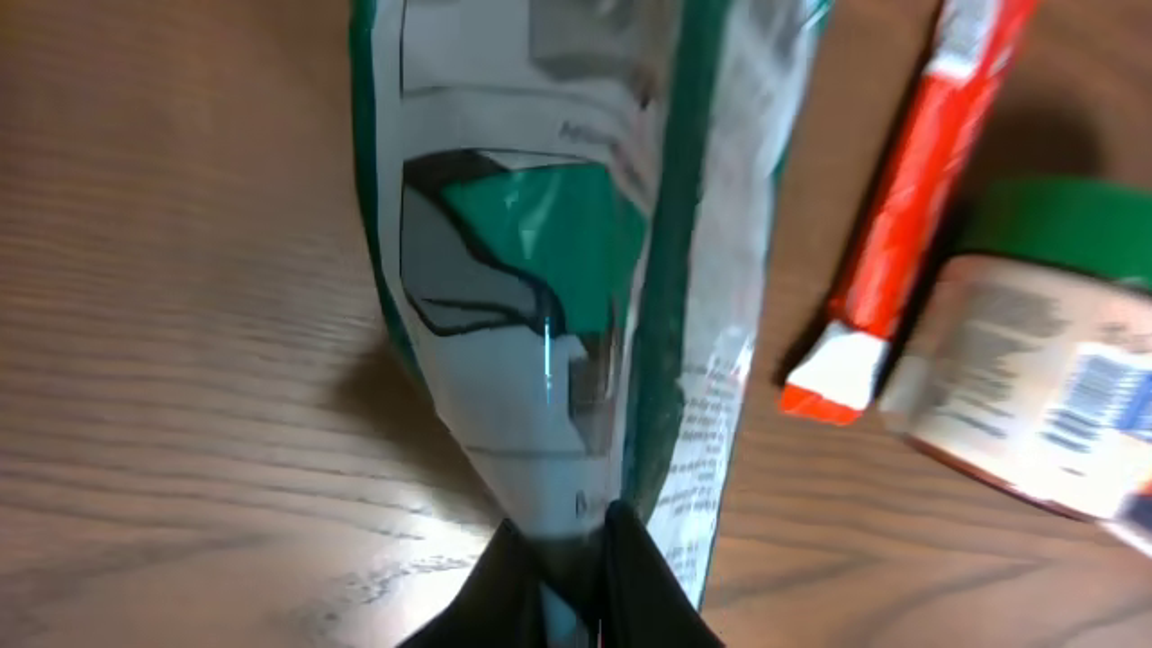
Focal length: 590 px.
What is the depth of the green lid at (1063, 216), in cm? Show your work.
Actual span ≈ 2.4 cm
Edge pixels: (1055, 264), (1070, 179)
Apparent span = √((1070 - 1055)² + (264 - 179)²) = 86 px
Distance = focal length × actual span / apparent span = 590 × 2.4 / 86 = 16.5 cm
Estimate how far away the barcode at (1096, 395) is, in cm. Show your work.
Actual span ≈ 2.6 cm
Edge pixels: (1067, 449), (1118, 358)
Apparent span = √((1118 - 1067)² + (449 - 358)²) = 104 px
Distance = focal length × actual span / apparent span = 590 × 2.6 / 104 = 14.8 cm
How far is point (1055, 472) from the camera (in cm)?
15.2
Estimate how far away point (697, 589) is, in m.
0.213
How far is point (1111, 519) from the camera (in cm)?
15.8
